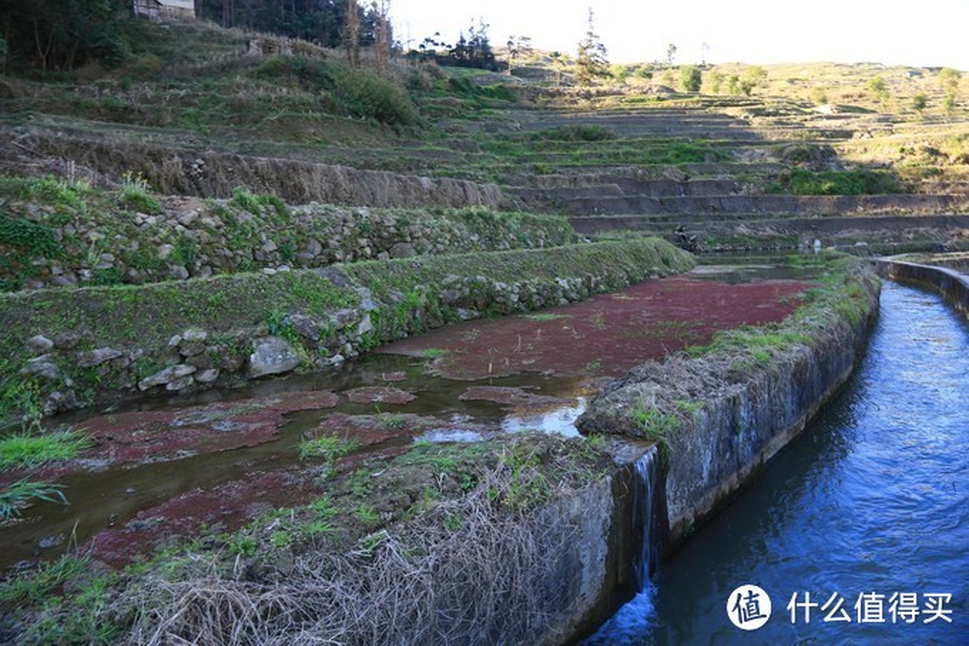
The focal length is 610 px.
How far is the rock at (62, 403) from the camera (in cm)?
582.8
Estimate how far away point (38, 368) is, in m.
5.78
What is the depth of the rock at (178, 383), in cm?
655.5
